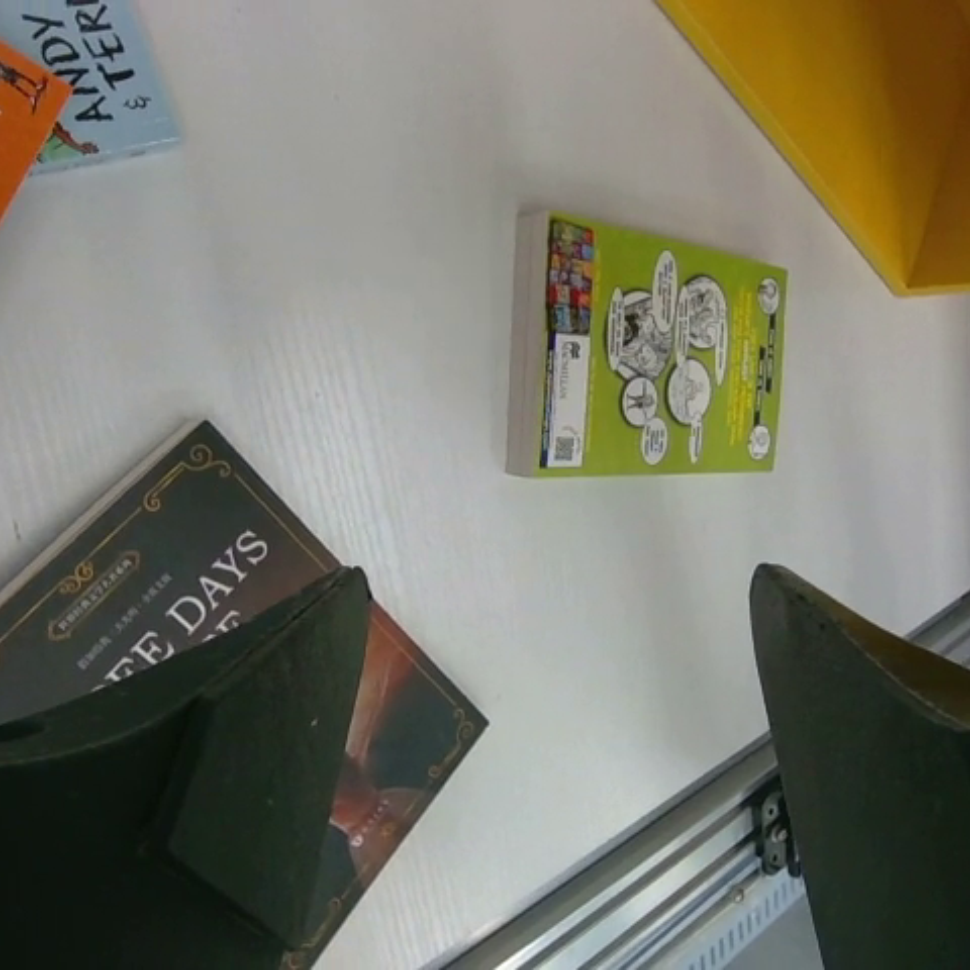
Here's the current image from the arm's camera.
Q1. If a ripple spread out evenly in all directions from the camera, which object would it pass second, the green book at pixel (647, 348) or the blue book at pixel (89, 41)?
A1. the green book

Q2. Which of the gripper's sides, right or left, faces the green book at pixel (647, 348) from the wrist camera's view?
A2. right

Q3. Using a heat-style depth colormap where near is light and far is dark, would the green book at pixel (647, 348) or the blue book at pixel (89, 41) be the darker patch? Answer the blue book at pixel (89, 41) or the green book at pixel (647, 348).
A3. the green book

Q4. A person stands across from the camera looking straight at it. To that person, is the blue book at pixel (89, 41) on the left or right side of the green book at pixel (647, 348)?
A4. right

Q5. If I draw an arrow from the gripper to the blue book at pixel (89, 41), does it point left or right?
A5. left

